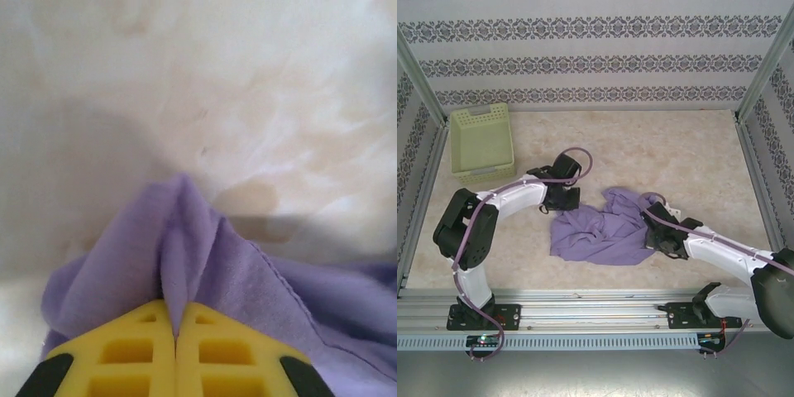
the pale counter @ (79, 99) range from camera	108 mm
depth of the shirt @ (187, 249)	108 mm
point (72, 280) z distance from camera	109 mm
